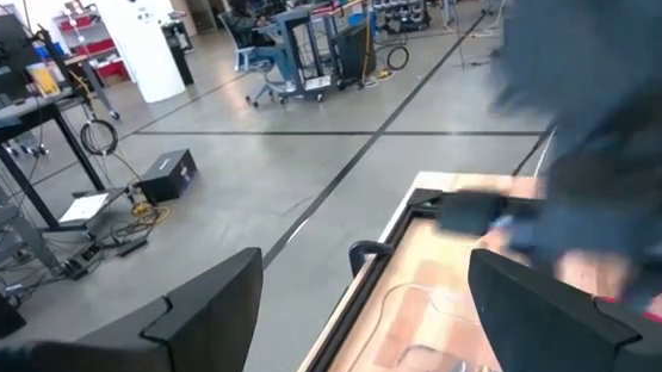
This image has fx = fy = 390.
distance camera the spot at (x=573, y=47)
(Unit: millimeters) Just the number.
175
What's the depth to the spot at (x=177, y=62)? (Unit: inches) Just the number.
229
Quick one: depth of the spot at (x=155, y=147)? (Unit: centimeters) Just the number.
419
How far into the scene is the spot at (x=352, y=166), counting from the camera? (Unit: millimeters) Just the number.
2862
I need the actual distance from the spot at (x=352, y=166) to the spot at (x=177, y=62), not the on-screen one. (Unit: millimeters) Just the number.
4198
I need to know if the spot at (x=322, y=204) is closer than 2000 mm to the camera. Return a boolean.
False
